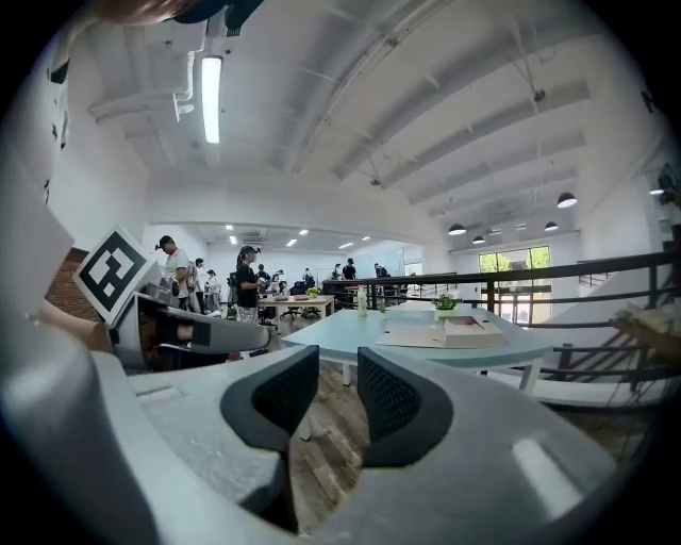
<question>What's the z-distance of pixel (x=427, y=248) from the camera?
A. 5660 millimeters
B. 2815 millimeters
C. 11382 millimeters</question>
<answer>A</answer>
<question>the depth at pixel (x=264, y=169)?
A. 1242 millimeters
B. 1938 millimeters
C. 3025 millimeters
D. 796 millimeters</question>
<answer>C</answer>
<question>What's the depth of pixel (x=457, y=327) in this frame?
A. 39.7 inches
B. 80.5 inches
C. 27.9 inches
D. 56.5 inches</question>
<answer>C</answer>
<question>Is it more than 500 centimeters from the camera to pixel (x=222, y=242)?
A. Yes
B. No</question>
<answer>A</answer>
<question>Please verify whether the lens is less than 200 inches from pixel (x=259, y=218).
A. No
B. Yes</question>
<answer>B</answer>
